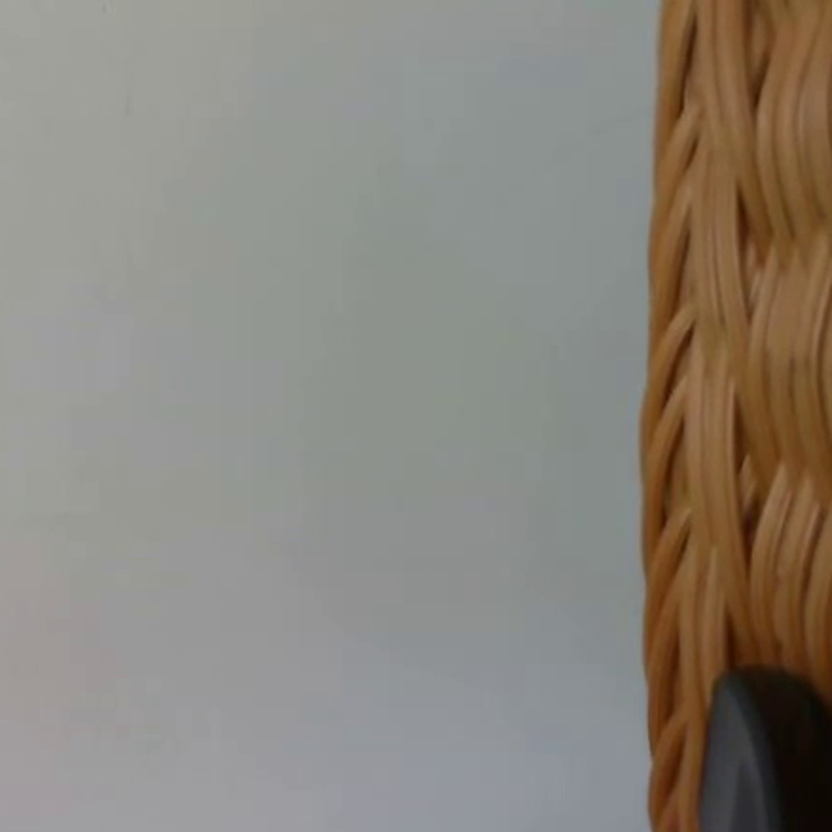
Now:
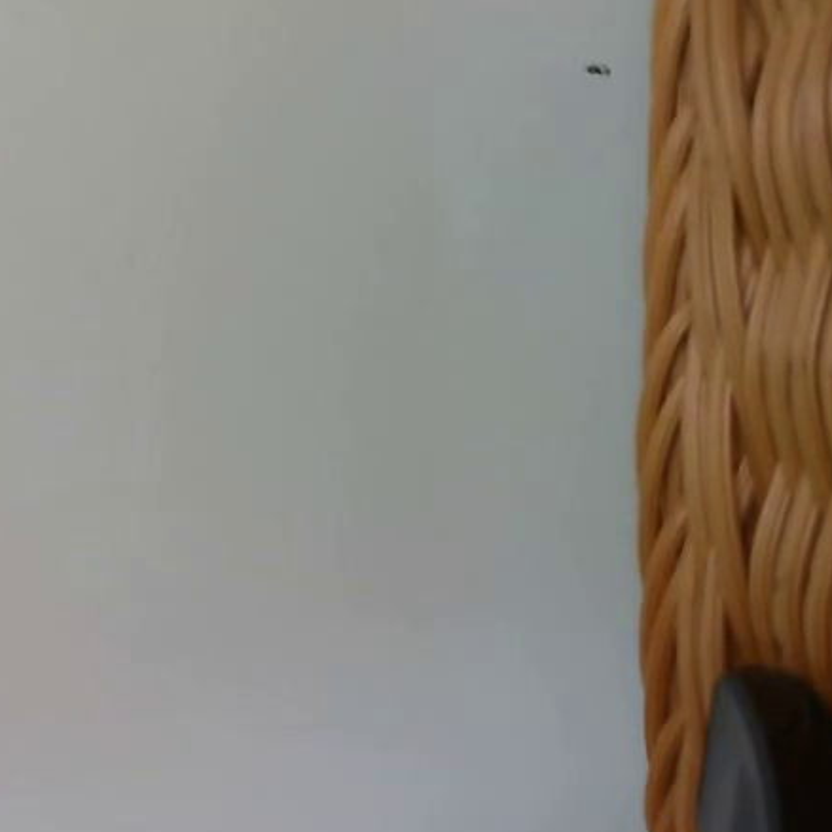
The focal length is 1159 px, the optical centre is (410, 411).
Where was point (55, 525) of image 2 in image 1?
[67, 366]
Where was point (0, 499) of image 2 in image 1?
[14, 339]
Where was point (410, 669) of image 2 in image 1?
[413, 517]
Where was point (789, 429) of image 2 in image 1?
moved
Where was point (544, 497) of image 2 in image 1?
[541, 355]
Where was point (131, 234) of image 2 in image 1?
[130, 91]
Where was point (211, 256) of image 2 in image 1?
[207, 114]
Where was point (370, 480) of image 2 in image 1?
[369, 334]
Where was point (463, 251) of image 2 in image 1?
[453, 115]
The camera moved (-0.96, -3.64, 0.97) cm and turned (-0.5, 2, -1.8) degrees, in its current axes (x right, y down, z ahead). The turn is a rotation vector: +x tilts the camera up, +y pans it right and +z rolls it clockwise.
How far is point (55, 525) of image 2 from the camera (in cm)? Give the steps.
Same point in image 1: (67, 366)
Lens distortion: small
Without the rotation = (67, 366) rotated by (0.5, -2, 1.8) degrees = (24, 344)
Disparity in y = 344 - 525 = -181 px
Pixels from centre = 344 - 411 = -67 px
Depth = (focal length · move down - pixels from centre · move ahead) / disparity = (1159 · (-3.64) - (-67) · 0.97) / (-181) = (-4218.76 - (-64.99)) / (-181) = -4153.77 / (-181) = 22.9 cm
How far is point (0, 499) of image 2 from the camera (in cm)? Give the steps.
Same point in image 1: (14, 339)
Lens distortion: small
Without the rotation = (14, 339) rotated by (0.5, -2, 1.8) degrees = (-29, 315)
Disparity in y = 315 - 499 = -184 px
Pixels from centre = 315 - 411 = -96 px
Depth = (focal length · move down - pixels from centre · move ahead) / disparity = (1159 · (-3.64) - (-96) · 0.97) / (-184) = (-4218.76 - (-93.12)) / (-184) = -4125.64 / (-184) = 22.4 cm
